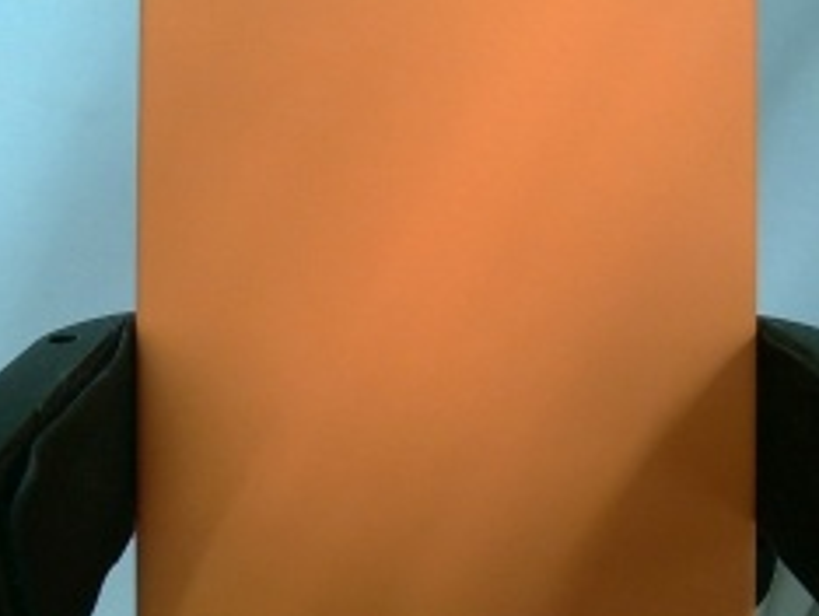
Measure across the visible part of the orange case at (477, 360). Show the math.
True size ≈ 6.8 cm
Edge pixels: (145, 360), (750, 360)
Size in pixels = 750 - 145 = 605 px
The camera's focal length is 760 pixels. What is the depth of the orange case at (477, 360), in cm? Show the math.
Depth = focal length × true size / size in pixels = 760 × 6.8 / 605 = 8.5 cm
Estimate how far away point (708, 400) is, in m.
0.085
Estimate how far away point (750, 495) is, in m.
0.086
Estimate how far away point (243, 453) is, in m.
0.084
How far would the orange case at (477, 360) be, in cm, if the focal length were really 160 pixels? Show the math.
Depth = focal length × true size / size in pixels = 160 × 6.8 / 605 = 1.8 cm
